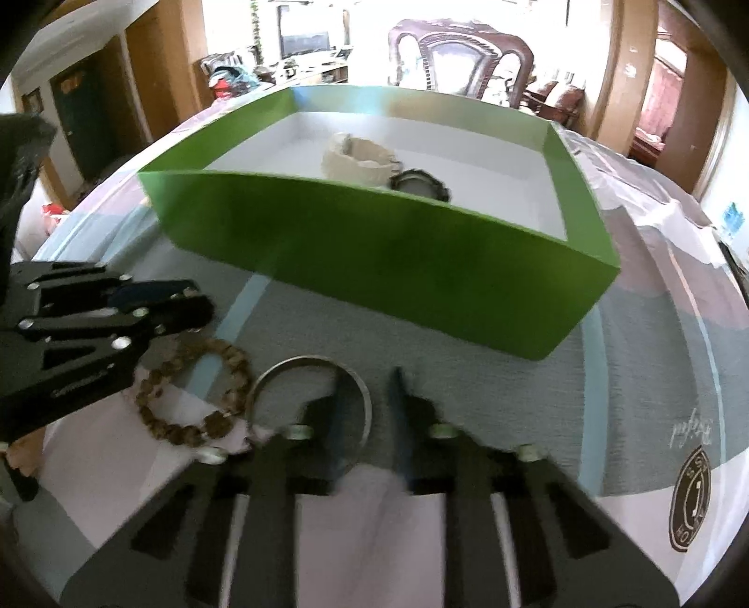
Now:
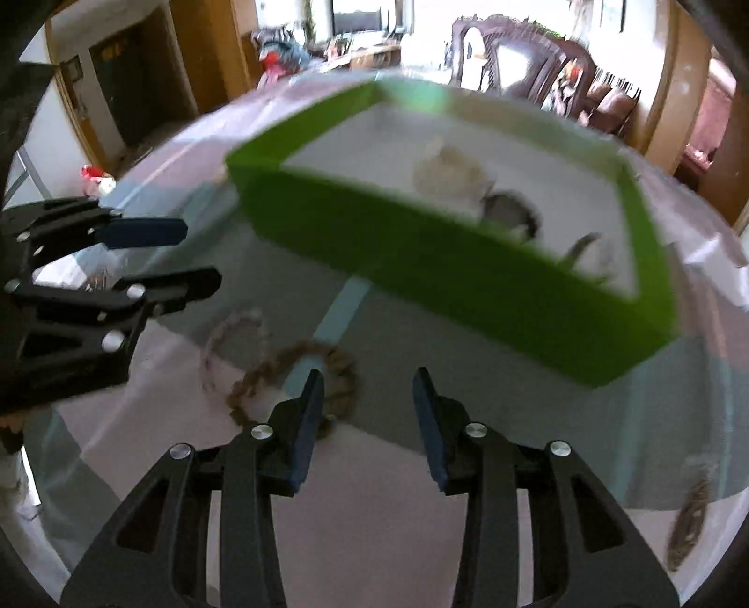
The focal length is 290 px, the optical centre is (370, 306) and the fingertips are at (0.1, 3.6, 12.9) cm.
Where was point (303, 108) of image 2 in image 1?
[218, 117]
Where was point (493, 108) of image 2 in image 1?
[411, 98]
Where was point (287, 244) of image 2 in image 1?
[198, 248]
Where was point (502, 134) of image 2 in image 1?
[422, 123]
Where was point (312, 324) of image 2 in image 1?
[215, 323]
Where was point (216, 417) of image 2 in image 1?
[130, 418]
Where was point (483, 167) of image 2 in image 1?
[392, 150]
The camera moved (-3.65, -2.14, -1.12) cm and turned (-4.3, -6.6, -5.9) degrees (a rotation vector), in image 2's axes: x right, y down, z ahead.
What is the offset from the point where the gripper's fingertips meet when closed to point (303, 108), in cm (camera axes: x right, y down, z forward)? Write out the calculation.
Same point in image 1: (218, 117)
Lens distortion: too large to triangulate
Depth by eye: about 18.9 cm
Right of the camera: about -5.5 cm
Down from the camera: about -15.9 cm
From the fingertips = (right, down, depth) - fingertips = (-5.5, -15.9, 18.9) - (0.1, 3.6, 12.9) = (-5.6, -19.5, 6.0) cm
Between the fingers? no
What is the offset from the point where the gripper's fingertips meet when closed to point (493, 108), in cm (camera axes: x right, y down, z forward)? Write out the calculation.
Same point in image 1: (411, 98)
Lens distortion: large, but it has little effect on this depth
With the camera's turn undone = (411, 98) rotated by (4.3, 6.6, 5.9) degrees = (474, 64)
Disparity in y = 64 - 108 = -44 px
Pixels from centre = 64 - 306 = -242 px
Depth = (focal length * move down - pixels from centre * move ahead) / disparity = (290 * (-2.14) - (-242) * (-1.12)) / (-44) = (-620.6 - 271.04) / (-44) = -891.64 / (-44) = 20.3 cm
Right of the camera: about 11.3 cm
Down from the camera: about -18.2 cm
From the fingertips = (right, down, depth) - fingertips = (11.3, -18.2, 20.3) - (0.1, 3.6, 12.9) = (11.2, -21.8, 7.4) cm
Between the fingers? no
